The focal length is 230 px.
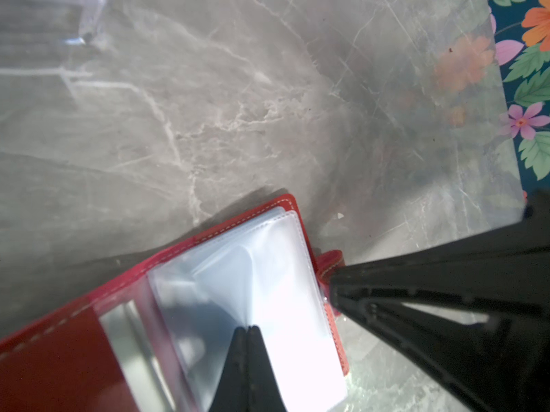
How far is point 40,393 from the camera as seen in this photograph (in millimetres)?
65

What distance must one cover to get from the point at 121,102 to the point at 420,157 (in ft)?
0.84

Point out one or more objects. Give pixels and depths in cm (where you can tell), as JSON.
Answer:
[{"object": "open card holder", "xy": [40, 356], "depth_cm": 6.6}, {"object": "clear sleeve", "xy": [289, 285]}]

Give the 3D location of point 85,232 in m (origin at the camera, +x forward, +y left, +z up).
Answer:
(0.079, 0.071, -0.009)

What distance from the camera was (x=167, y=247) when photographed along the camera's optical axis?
9.4cm

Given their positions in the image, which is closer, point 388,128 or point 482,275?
point 482,275

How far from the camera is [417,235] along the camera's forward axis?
0.726 feet

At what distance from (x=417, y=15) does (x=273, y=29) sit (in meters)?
0.22

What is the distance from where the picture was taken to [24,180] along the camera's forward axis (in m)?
0.07

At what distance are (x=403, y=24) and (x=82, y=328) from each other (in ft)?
1.10

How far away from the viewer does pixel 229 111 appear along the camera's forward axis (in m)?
0.12

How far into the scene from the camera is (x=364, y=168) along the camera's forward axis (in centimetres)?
18.5

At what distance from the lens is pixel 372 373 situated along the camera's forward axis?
17.4 cm

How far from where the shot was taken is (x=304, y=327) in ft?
0.41

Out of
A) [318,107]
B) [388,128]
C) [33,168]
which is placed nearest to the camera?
[33,168]

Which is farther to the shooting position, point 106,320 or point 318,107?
point 318,107

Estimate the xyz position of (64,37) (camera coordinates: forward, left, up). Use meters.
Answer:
(0.081, 0.082, 0.061)

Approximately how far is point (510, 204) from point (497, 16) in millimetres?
312
